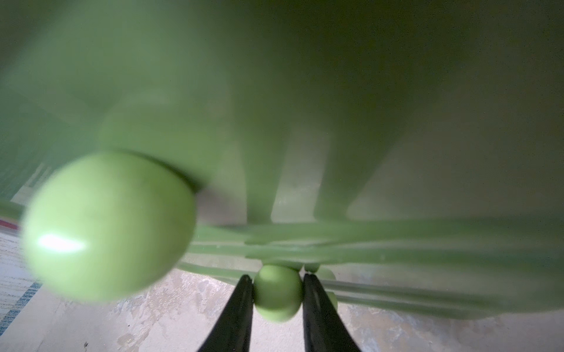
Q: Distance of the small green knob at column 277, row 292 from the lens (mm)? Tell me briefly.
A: About 84 mm from the camera.
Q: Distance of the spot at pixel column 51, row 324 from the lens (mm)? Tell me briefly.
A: About 326 mm from the camera.
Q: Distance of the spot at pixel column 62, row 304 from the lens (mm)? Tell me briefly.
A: About 342 mm from the camera.
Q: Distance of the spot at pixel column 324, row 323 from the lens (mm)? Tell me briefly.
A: About 65 mm from the camera.
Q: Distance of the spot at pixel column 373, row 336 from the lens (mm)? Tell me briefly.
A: About 159 mm from the camera.
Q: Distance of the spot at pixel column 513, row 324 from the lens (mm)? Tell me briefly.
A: About 133 mm from the camera.
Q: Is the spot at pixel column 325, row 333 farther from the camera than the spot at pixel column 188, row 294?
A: Nope
